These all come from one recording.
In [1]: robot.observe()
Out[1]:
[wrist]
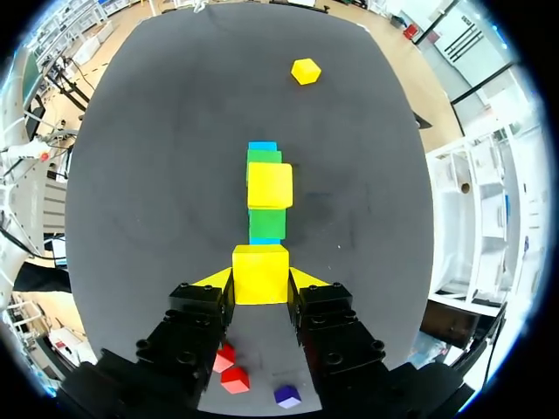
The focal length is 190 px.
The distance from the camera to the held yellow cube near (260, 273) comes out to 10.4 centimeters.
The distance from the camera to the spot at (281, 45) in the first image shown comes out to 24.8 centimeters.
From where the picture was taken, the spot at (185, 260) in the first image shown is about 19.4 centimeters away.
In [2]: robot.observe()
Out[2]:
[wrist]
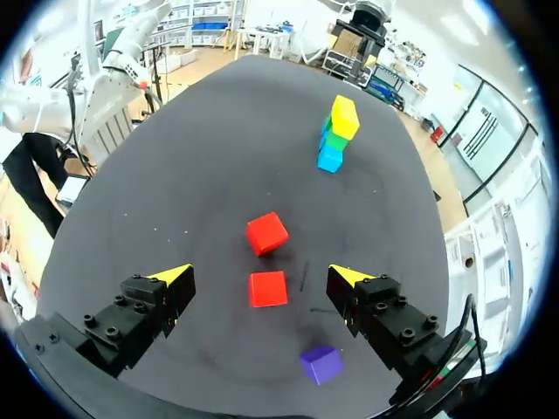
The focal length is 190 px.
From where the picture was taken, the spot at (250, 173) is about 24.6 centimeters away.
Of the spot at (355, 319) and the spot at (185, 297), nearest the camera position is the spot at (355, 319).
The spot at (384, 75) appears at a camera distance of 274.1 centimeters.
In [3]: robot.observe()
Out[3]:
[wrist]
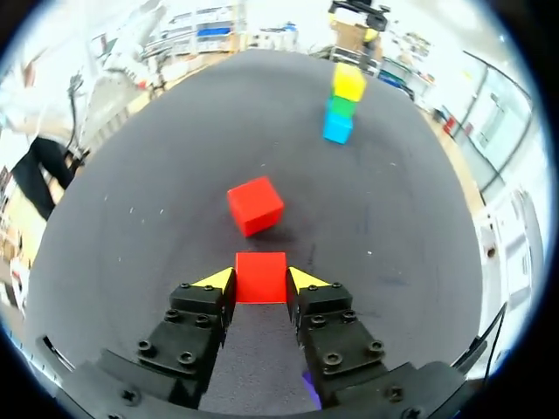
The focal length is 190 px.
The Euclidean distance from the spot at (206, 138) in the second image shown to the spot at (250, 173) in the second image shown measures 9.9 centimeters.
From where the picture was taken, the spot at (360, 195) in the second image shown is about 26.6 centimeters away.
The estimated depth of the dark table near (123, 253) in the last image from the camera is 12.4 centimeters.
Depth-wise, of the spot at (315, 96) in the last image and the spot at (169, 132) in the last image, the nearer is the spot at (169, 132) in the last image.
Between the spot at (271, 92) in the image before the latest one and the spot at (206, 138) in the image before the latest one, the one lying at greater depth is the spot at (271, 92) in the image before the latest one.
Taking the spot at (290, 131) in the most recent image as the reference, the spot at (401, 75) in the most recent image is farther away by 229.1 centimeters.
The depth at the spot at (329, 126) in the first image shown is 23.6 centimeters.
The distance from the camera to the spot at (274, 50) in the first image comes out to 24.5 centimeters.
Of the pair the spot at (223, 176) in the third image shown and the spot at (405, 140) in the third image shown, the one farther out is the spot at (405, 140) in the third image shown.
